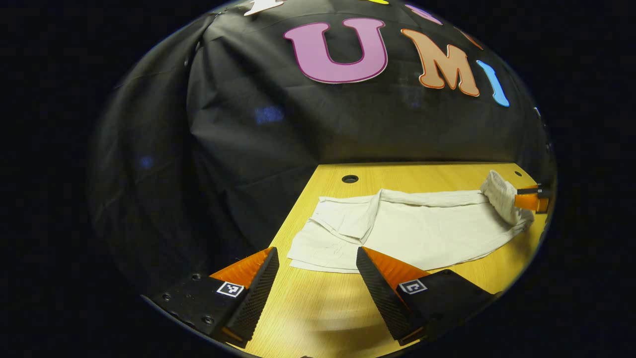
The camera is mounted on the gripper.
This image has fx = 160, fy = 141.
Q: Estimate the camera's range to point (314, 277).
A: 8.6 inches.
Q: How much distance separates the camera from point (240, 70)?
A: 14.1 inches.
Q: What's the camera's distance to point (227, 133)?
A: 19.8 inches.
Q: Distance from point (290, 226) to point (314, 277)?
A: 6.5 inches.
Q: For the log: distance between point (311, 285) and point (366, 173)?
A: 17.6 inches.
